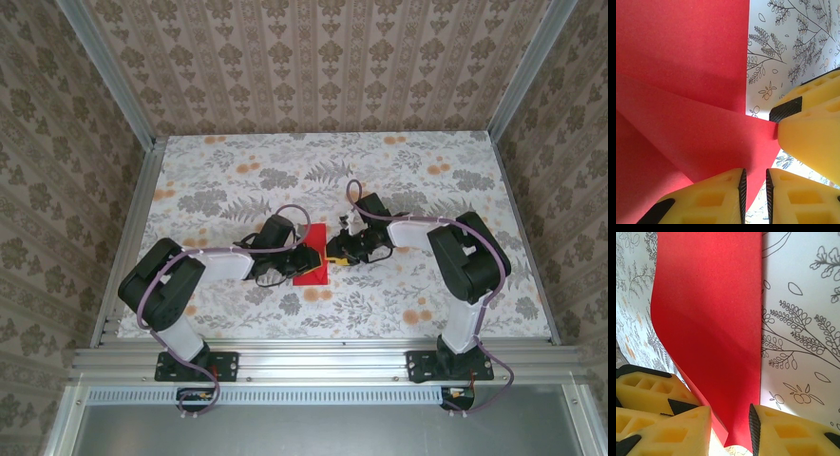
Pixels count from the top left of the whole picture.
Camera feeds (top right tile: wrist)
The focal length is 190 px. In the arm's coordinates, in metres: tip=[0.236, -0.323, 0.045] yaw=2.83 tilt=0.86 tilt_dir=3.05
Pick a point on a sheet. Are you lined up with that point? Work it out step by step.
Sheet: pixel (672, 51)
Going straight down, the gripper lands at: (733, 163)
Error right in the image ≈ -0.020 m
Error up in the image ≈ 0.059 m
Image right, in the arm's axes = (cos(yaw), sin(yaw)) = (cos(2.83), sin(2.83)) = (-0.952, 0.307)
Image up, in the arm's axes = (-sin(yaw), cos(yaw)) = (-0.307, -0.952)
Move = error right × image right + error up × image up = -0.020 × (-0.952, 0.307) + 0.059 × (-0.307, -0.952) = (0.001, -0.062) m
Target = tip + move = (0.236, -0.323) + (0.001, -0.062) = (0.237, -0.385) m
Length of the move = √(0.001² + (-0.062)²) = 0.062 m
Lined up (within 0.02 m)? 0.062 ≥ 0.02, so no
